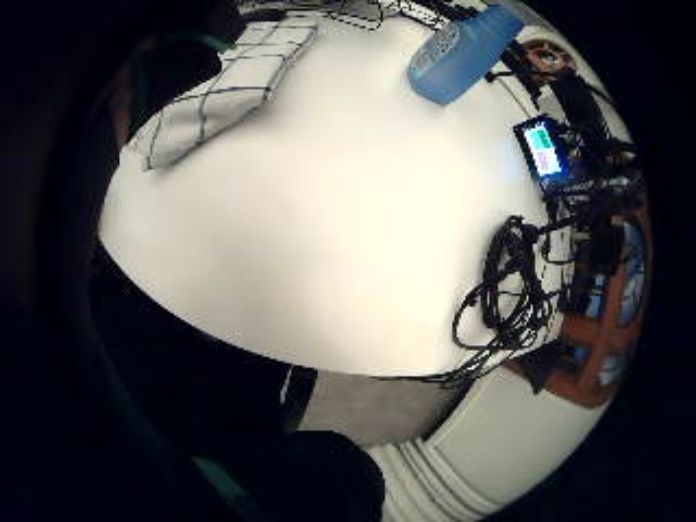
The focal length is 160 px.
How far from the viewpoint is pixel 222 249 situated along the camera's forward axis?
4.48 inches

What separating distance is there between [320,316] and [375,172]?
0.436 feet

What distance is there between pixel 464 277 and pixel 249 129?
0.27 m

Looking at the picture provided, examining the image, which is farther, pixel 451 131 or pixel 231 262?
pixel 451 131

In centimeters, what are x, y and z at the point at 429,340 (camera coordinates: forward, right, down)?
(14.7, 7.9, 9.2)

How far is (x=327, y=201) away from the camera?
13.2 centimetres

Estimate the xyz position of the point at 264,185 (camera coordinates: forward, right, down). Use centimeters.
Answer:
(12.1, -7.4, -5.5)

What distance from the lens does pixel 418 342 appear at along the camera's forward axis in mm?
144

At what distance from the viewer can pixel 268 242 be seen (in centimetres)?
12.2

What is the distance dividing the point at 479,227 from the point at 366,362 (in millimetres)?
190

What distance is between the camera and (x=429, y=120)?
0.510 feet

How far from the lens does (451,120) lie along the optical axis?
0.16m

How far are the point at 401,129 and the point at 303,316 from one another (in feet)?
0.68

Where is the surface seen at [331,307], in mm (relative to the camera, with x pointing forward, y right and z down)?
(128, -17, 46)

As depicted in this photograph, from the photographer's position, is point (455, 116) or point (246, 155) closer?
point (246, 155)

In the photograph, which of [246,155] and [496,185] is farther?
[496,185]

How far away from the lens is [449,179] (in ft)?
0.50

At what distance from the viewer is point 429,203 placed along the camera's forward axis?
0.489ft

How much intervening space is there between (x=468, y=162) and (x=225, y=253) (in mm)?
280

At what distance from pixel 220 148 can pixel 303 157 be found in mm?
88

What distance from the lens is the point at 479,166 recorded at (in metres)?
0.17
